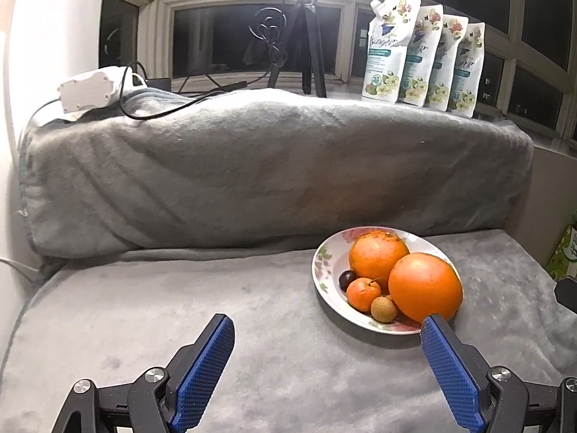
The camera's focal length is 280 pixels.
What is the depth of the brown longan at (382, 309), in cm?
27.1
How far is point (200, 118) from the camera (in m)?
0.261
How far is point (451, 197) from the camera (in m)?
0.411
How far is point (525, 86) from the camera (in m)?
1.110
